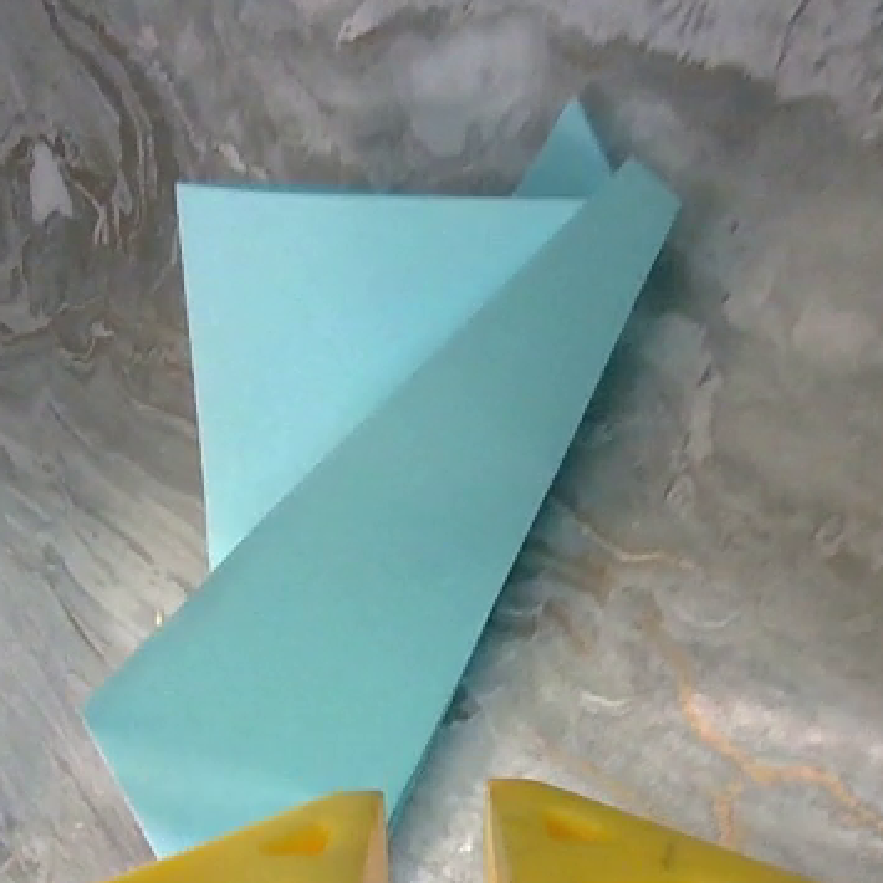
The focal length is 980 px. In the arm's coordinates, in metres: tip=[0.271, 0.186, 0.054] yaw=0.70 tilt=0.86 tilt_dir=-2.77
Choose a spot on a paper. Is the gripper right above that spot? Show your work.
Paper: pixel (399, 351)
Spot straight below the gripper: (674, 703)
Gap right in the picture ~ -0.043 m
Gap up in the picture ~ 0.041 m
Picture right, in the arm's axes = (cos(yaw), sin(yaw)) = (cos(0.70), sin(0.70)) = (0.765, 0.644)
Picture up, in the arm's axes = (-sin(yaw), cos(yaw)) = (-0.644, 0.765)
Move = gap right * picture right + gap up * picture up = -0.043 * (0.765, 0.644) + 0.041 * (-0.644, 0.765) = (-0.059, 0.004) m
Target = tip + move = (0.271, 0.186) + (-0.059, 0.004) = (0.212, 0.190) m
Distance to move = sqrt((-0.059)**2 + 0.004**2) = 0.059 m
Lined up (within 0.02 m)? 0.059 >= 0.02, so no
